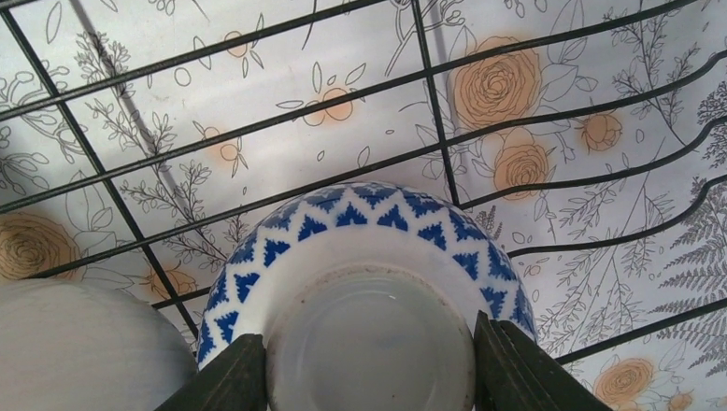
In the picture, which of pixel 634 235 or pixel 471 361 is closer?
pixel 471 361

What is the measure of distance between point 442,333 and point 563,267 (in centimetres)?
14.5

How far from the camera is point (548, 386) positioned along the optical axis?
62 millimetres

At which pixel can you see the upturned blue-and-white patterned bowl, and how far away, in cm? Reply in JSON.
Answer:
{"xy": [369, 227], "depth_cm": 10.9}

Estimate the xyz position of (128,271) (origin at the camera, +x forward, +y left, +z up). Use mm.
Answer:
(170, 101, -28)

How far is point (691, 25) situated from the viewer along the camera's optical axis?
6.64 inches

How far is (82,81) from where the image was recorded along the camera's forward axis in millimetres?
139

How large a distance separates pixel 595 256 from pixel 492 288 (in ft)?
0.426

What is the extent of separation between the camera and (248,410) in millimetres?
81

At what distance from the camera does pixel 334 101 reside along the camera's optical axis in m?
0.156

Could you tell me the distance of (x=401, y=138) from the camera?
16.7 cm

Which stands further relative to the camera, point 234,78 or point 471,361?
point 234,78

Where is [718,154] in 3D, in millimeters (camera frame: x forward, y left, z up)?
(197, -172, 25)

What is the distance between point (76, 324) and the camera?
0.353 feet

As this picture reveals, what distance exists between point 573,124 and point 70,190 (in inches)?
7.92

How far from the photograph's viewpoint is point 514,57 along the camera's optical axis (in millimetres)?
161

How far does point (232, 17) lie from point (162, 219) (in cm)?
8.4

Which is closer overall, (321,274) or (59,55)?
(321,274)
